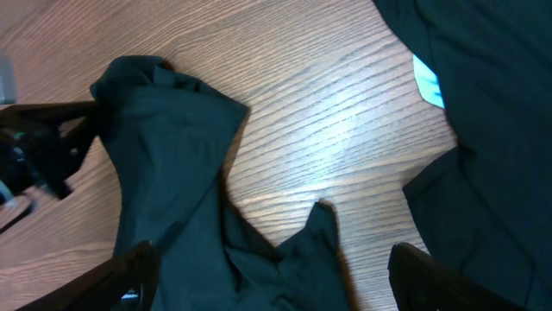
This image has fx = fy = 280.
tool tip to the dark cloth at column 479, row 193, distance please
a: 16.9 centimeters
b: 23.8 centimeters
b
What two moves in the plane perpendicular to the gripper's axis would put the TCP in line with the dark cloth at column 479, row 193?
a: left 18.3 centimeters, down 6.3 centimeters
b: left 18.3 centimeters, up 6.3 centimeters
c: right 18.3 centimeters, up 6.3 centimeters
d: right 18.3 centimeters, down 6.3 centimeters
d
